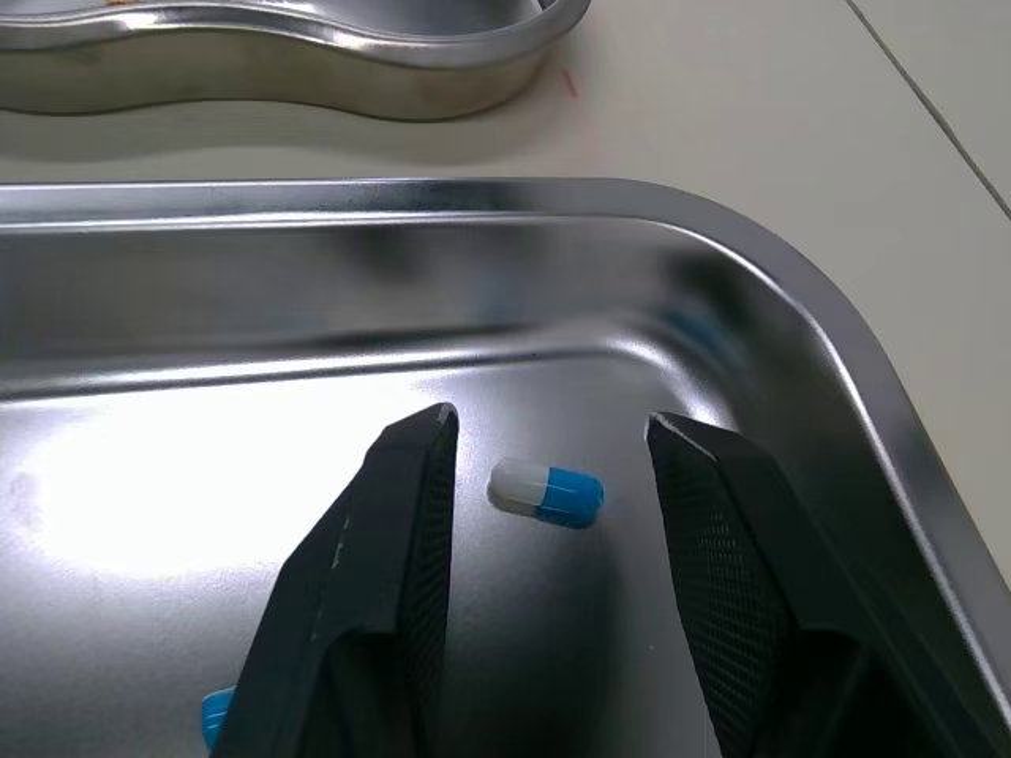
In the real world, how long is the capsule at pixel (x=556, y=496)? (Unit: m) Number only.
0.020
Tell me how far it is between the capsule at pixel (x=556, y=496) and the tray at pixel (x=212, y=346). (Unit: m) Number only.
0.067
